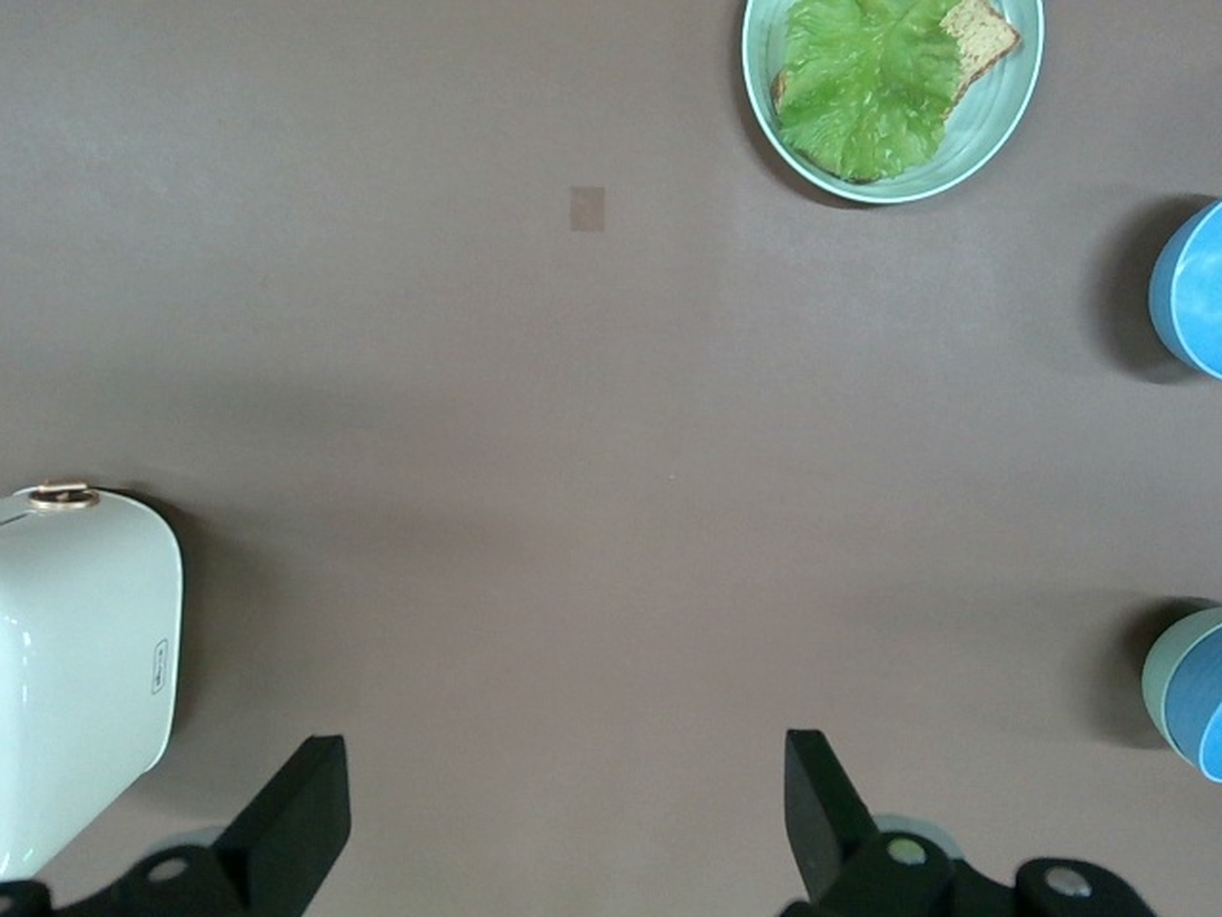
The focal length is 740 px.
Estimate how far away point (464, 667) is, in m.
0.583
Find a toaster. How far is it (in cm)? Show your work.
Pixel: (90, 562)
Edges: (91, 488), (91, 820)
Apparent size = 820 - 488 = 332 px
Actual size: about 22.5 cm
Depth = focal length * actual size / apparent size = 740 * 22.5 / 332 = 50.2 cm
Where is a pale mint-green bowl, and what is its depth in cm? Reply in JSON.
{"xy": [982, 123], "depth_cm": 50.1}
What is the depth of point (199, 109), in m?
0.498
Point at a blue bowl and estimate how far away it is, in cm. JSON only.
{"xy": [1186, 285], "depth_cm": 51.9}
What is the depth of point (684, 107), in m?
0.504
